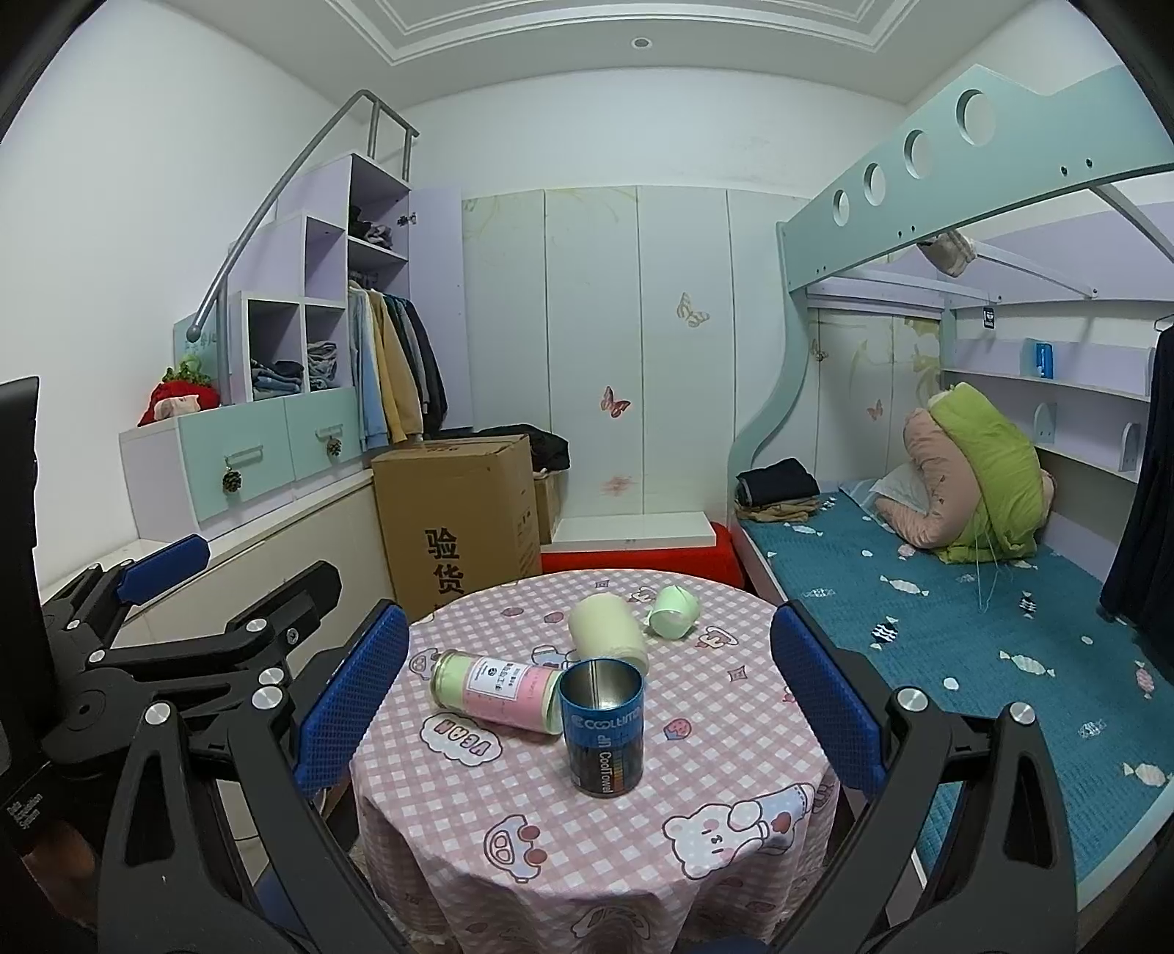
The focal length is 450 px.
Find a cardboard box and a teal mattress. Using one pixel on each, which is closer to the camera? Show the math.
Cardboard box: pixel (548, 485), depth ~ 174.3 cm
Teal mattress: pixel (886, 601), depth ~ 100.9 cm
Compare the depths: 100.9 < 174.3
Closer to the camera: teal mattress
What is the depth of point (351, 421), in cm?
134.9
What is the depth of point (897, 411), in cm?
176.4
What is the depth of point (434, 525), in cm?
131.1
